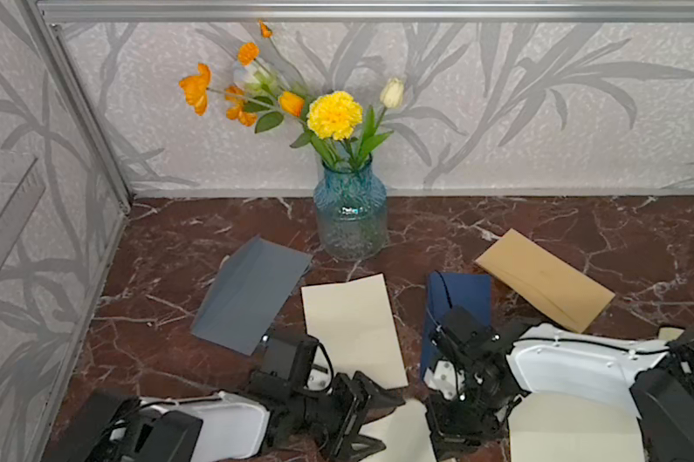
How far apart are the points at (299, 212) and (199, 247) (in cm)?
19.3
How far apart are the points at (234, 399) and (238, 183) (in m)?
0.668
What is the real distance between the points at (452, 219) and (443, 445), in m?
0.486
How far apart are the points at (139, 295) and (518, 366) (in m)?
0.702
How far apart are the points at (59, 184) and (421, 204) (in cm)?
62.6
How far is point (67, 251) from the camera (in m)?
1.097
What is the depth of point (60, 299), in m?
1.068
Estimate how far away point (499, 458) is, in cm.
90.7
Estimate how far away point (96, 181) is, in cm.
119.0
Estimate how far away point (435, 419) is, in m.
0.821
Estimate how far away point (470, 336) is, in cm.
79.0
